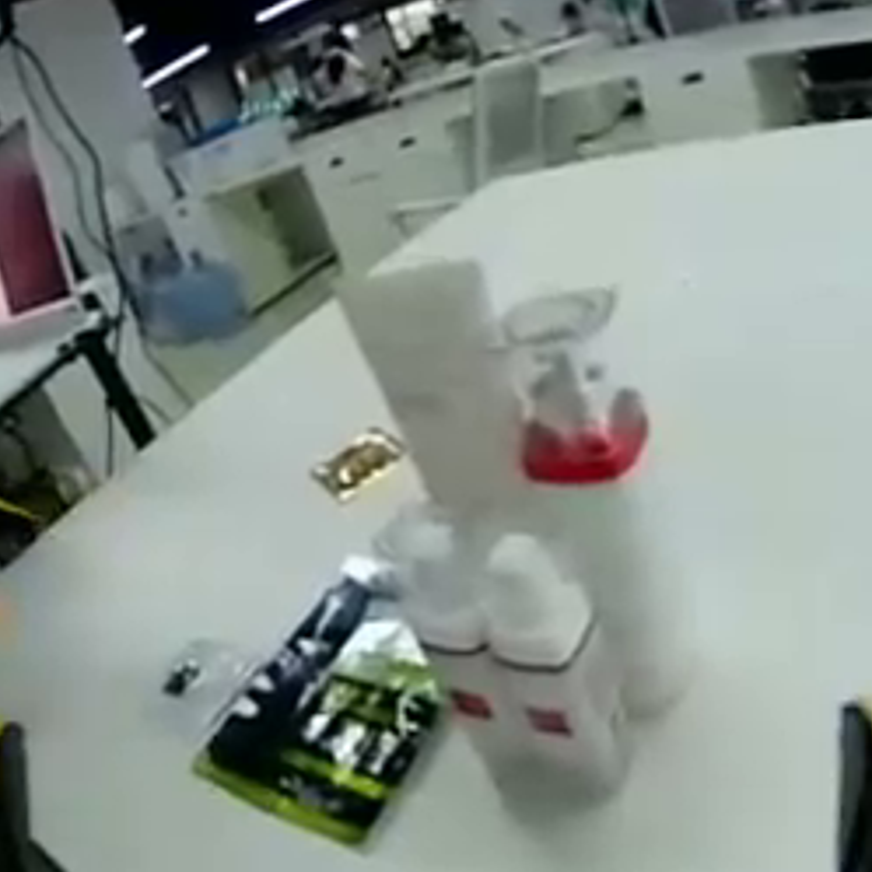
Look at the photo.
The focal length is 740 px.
The real width of the shorter white bottle at (565, 740) is roughly 0.03 metres.
Measured from the camera, the shorter white bottle at (565, 740) is 0.22 metres away.
